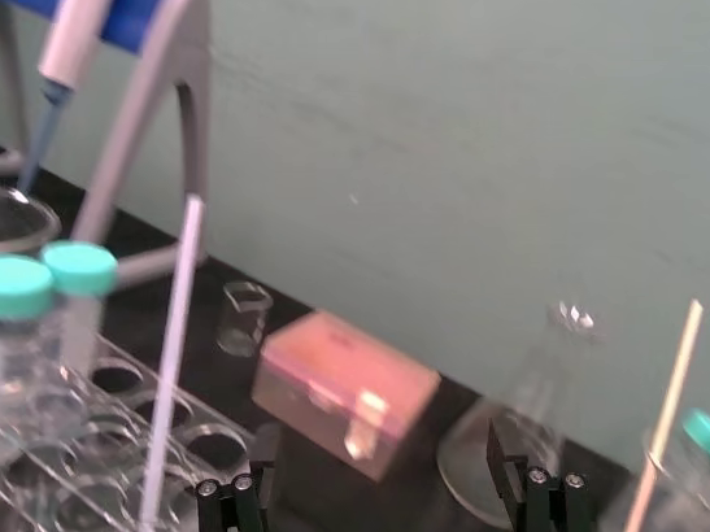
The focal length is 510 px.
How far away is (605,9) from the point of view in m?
0.601

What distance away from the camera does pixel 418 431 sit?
414 millimetres

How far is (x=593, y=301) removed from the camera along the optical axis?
26.80 inches

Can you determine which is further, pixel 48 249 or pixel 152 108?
pixel 152 108

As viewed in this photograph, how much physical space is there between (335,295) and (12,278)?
0.634 meters

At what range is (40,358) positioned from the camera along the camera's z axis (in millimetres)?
249

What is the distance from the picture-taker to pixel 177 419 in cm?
33.1

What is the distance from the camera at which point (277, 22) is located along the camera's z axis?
0.779 metres

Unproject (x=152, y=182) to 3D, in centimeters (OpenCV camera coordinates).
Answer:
(-37.8, -15.7, 95.1)

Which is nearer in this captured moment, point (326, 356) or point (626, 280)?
point (326, 356)

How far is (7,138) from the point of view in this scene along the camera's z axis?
1115mm

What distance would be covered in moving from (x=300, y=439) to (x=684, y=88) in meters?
0.581

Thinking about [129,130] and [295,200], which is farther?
[295,200]

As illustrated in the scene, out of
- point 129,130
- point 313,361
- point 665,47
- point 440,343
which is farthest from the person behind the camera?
point 440,343

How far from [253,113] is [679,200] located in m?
0.623

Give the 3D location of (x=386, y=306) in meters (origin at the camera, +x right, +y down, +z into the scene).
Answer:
(0.049, 0.064, 0.810)

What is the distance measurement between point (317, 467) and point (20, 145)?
0.568 m

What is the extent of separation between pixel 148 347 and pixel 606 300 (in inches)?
22.23

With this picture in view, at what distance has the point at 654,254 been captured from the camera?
25.13 inches

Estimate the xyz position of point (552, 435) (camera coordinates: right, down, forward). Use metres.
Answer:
(0.132, 0.114, 0.342)

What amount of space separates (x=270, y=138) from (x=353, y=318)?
0.324 meters

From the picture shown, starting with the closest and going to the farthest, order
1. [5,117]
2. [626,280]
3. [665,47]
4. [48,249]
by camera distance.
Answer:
[48,249], [665,47], [626,280], [5,117]

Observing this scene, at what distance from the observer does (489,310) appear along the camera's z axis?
29.22 inches
